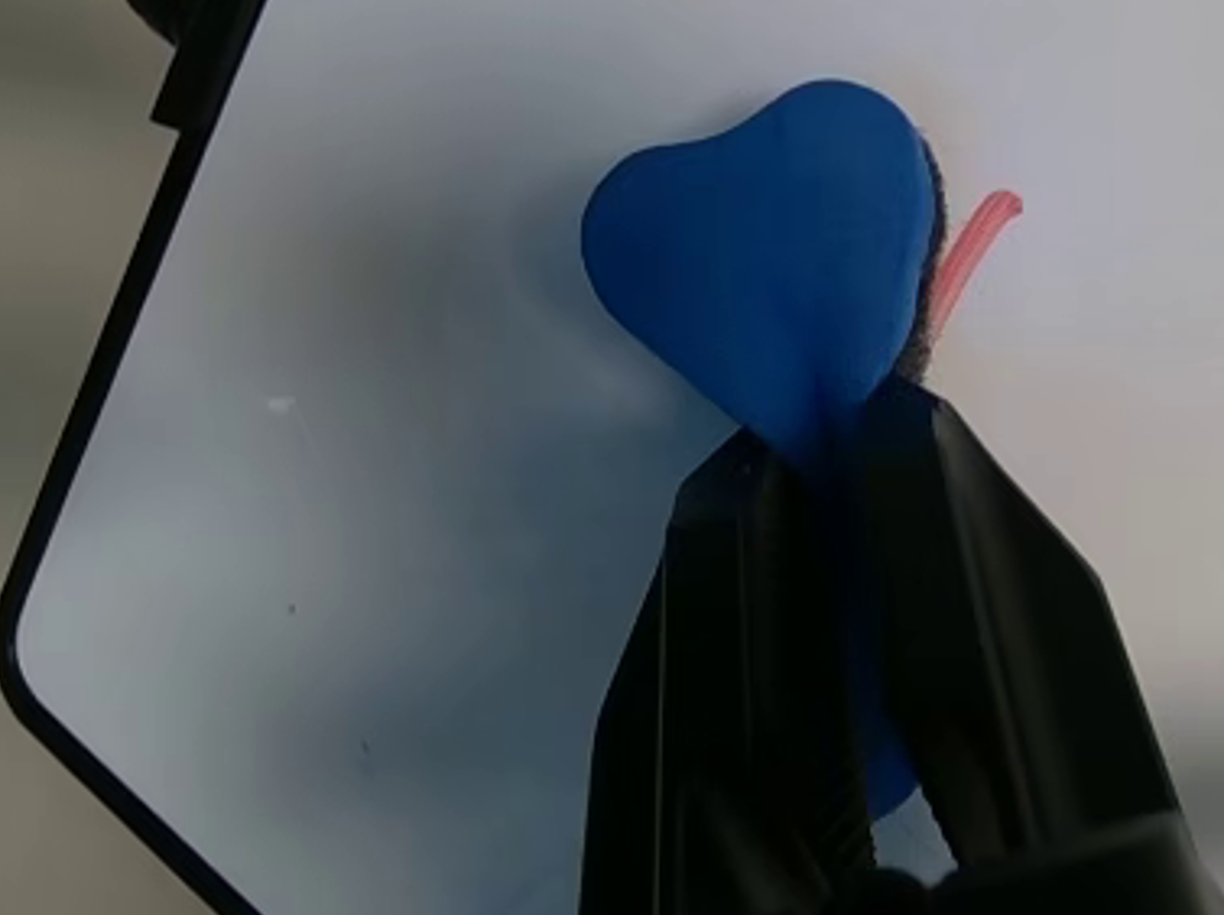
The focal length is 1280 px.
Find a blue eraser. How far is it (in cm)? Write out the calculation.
Position in the image: (758, 248)
Edges: (683, 378), (905, 116)
Size in the image = sqrt((905 - 683)**2 + (378 - 116)**2) = 343 px
Physical size ~ 3.4 cm
Depth = focal length * physical size / size in the image = 1280 * 3.4 / 343 = 12.7 cm
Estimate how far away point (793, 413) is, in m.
0.122
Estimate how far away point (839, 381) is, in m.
0.122
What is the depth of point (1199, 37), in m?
0.140
